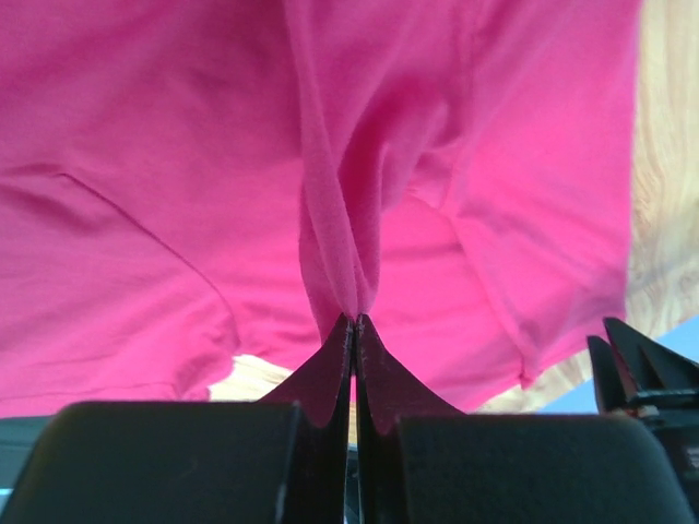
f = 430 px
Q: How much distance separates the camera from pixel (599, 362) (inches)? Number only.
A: 17.0
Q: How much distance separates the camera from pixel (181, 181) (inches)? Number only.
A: 7.5
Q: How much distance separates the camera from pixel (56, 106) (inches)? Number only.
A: 6.0
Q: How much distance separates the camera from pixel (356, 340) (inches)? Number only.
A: 4.6
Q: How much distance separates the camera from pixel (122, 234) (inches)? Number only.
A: 7.7
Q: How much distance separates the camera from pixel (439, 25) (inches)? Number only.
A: 7.1
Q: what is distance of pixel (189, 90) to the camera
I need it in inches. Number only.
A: 6.4
